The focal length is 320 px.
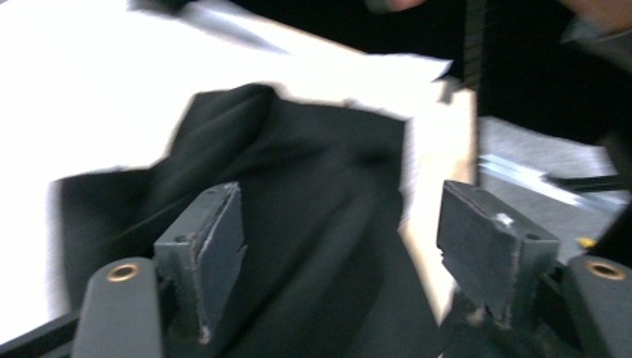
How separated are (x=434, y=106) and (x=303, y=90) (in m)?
0.15

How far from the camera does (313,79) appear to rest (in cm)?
36.7

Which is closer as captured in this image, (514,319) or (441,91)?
(514,319)

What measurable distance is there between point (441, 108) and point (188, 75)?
11.12 inches

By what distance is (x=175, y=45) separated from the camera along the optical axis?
1.225ft

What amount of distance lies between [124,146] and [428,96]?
321 mm

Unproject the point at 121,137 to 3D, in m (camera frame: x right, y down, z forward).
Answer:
(-0.174, -0.036, 0.289)

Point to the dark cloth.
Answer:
(321, 208)

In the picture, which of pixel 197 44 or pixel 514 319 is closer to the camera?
pixel 514 319

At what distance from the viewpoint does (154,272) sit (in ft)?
0.20

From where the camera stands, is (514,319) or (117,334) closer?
(117,334)

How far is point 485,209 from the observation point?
0.279ft

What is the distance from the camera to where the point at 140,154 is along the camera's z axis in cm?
28.1

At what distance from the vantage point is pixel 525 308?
0.232ft

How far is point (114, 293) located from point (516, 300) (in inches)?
3.18

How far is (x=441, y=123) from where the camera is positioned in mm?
350

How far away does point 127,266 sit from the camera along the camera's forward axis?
63 millimetres

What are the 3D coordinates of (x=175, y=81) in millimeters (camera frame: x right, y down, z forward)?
(-147, -103, 340)
